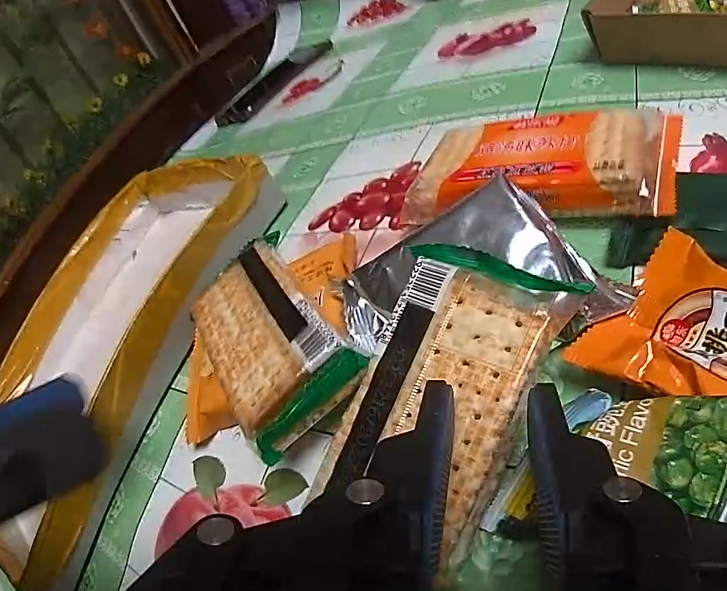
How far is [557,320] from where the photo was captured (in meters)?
0.13

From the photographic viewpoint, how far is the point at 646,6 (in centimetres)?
25.0

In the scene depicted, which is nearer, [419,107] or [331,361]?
[331,361]

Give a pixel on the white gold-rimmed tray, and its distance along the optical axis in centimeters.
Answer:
(94,280), 37.9 centimeters

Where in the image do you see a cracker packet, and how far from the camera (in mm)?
(470, 352), 129 mm

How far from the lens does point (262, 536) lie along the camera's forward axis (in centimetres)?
7.5

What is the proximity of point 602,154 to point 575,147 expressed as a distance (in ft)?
0.04

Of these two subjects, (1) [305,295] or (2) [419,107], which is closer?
(1) [305,295]

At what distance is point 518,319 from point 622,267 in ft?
0.21

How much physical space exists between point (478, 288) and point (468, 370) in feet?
0.08

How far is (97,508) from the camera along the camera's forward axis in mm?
212

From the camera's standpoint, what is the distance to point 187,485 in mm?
202

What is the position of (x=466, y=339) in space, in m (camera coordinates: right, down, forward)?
(0.028, 0.012, 0.131)

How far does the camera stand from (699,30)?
193 mm

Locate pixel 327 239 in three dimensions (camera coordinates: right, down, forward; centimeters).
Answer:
(-2.0, -3.0, 26.5)

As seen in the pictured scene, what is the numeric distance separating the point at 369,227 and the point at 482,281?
0.12 metres

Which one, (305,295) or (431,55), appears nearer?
(305,295)

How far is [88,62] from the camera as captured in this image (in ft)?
3.69

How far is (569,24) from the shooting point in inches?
12.58
